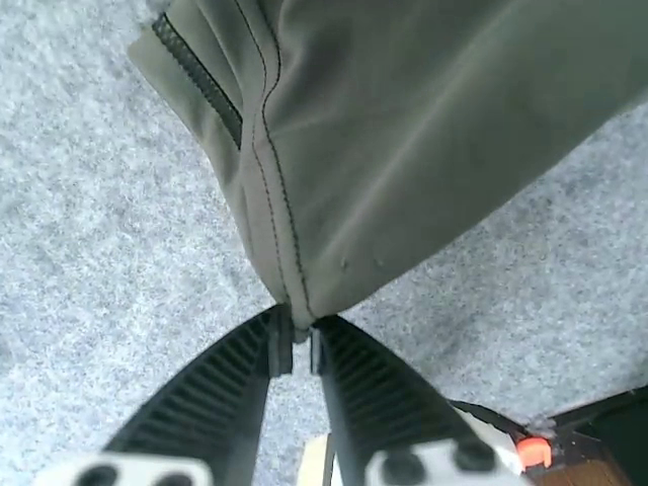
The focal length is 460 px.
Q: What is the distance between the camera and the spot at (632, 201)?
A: Close to 0.196 m.
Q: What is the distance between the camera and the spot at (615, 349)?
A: Close to 0.232 m.
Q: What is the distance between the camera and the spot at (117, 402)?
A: Close to 0.236 m.
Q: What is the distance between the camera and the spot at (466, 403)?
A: Close to 0.241 m.
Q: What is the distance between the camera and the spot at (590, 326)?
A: Close to 0.225 m.
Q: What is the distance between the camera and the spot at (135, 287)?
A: Close to 0.207 m.
